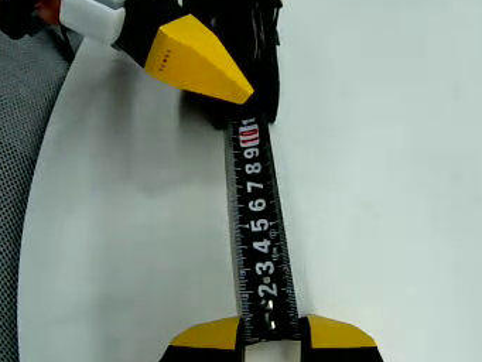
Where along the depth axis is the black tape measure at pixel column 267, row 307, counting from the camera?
Roughly 107 mm
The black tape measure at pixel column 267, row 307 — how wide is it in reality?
Roughly 21 mm
